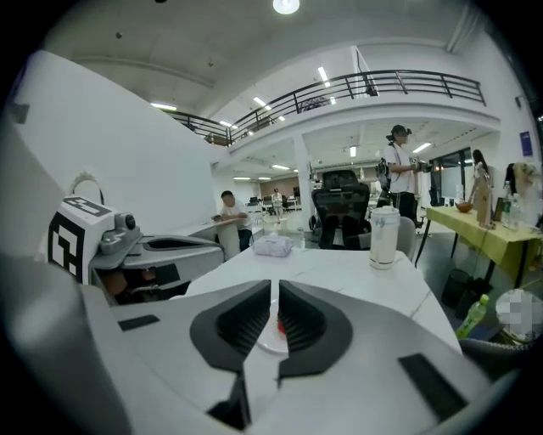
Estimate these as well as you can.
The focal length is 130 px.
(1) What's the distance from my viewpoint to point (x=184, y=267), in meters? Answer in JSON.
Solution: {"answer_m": 0.137}
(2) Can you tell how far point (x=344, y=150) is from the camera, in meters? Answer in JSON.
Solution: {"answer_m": 3.646}
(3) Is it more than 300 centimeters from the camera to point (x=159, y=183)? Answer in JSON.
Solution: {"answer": false}
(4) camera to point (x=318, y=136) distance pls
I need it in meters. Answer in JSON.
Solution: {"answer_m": 2.813}
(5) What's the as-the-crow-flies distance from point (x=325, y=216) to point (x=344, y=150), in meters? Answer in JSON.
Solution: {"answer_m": 3.745}
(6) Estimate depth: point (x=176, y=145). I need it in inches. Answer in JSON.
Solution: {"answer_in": 53.5}
